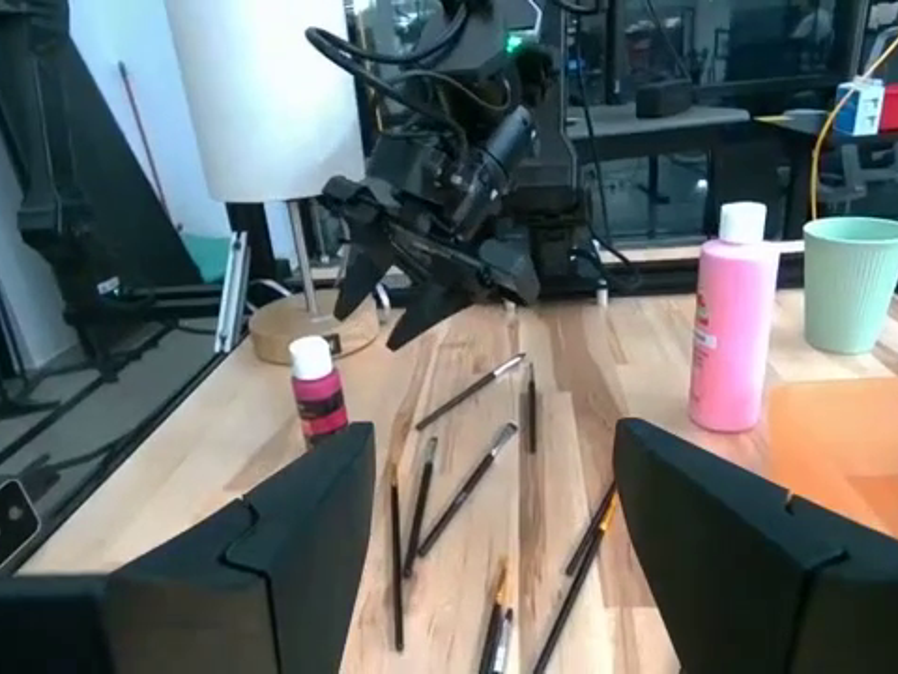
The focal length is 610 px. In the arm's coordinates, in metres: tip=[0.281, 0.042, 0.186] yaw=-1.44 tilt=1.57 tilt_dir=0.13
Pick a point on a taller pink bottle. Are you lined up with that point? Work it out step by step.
Taller pink bottle: at (734, 326)
Where the gripper would land if lowered vertically: below the picture
Offset right in the picture: about 0.174 m
Offset up in the picture: about 0.293 m
Picture right, in the arm's axes = (cos(yaw), sin(yaw)) = (cos(-1.44), sin(-1.44)) = (0.130, -0.991)
Picture up, in the arm's axes = (-sin(yaw), cos(yaw)) = (0.991, 0.130)
Move = offset right * picture right + offset up * picture up = 0.174 * (0.130, -0.991) + 0.293 * (0.991, 0.130) = (0.313, -0.134) m
Target = tip + move = (0.281, 0.042) + (0.313, -0.134) = (0.594, -0.092) m
Length of the move = sqrt(0.313^2 + (-0.134)^2) = 0.340 m
Lined up (within 0.02 m)? 0.340 >= 0.02, so no
